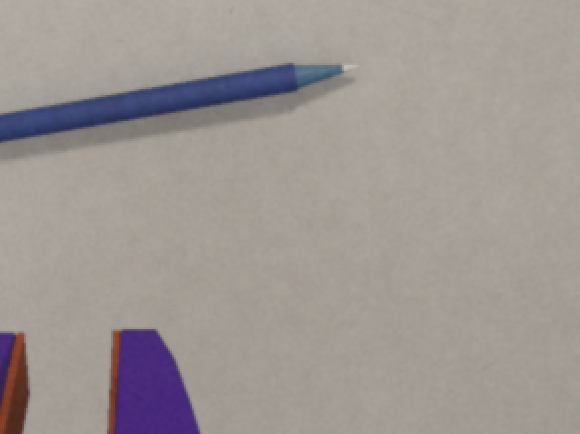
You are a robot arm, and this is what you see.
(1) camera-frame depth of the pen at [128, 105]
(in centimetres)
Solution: That's 27.3 centimetres.
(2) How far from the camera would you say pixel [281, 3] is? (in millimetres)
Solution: 273 millimetres, roughly.
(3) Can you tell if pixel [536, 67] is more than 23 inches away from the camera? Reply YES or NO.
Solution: NO.
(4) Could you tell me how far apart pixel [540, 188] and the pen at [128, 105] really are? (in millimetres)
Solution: Around 128 millimetres, point to point.
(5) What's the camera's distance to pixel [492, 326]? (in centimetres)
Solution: The depth is 32.6 centimetres.
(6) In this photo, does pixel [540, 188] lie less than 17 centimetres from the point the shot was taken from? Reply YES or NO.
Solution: NO.
